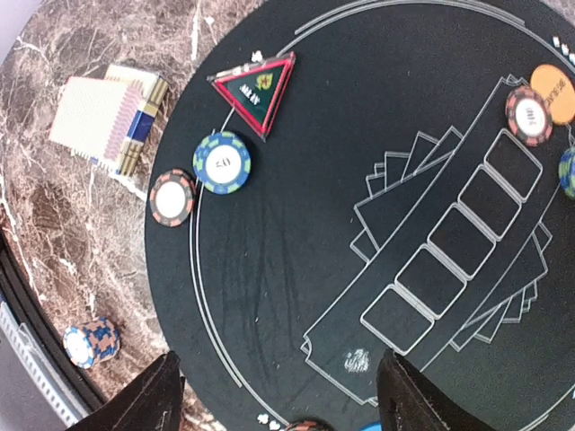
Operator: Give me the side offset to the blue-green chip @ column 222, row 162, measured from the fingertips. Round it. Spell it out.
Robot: Left four centimetres.
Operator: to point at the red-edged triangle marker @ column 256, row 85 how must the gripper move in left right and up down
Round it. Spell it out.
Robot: Left two centimetres; up eight centimetres.
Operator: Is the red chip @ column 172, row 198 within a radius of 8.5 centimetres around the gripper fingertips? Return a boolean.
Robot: False
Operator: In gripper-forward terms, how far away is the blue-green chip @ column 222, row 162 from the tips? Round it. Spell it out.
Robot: Fourteen centimetres.
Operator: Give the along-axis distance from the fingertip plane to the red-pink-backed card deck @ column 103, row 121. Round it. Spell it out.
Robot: Sixteen centimetres.
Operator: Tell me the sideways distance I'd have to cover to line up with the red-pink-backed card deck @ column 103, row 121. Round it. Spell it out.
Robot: Left fourteen centimetres.
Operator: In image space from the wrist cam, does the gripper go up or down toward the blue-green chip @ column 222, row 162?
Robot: Up.
